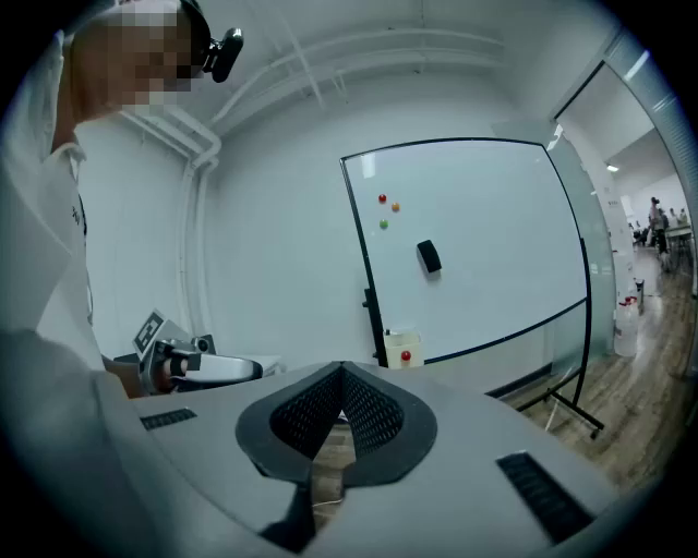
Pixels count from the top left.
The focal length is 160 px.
Question: Give me the range from the camera to the spot at pixel 389,153. Measure in m. Roughly is fine. Just the number.
Answer: 0.6

Question: Give me the range from the camera to the spot at pixel 233,160. Measure in m. Roughly is fine. Just the number.
Answer: 1.5

Question: Give me the range from the camera to the spot at pixel 257,265. Measure in m. Roughly is fine. Just the number.
Answer: 1.3

Question: Give me the range from the camera to the spot at pixel 325,177. Measure in m. Roughly is fine. Just the number.
Answer: 1.3

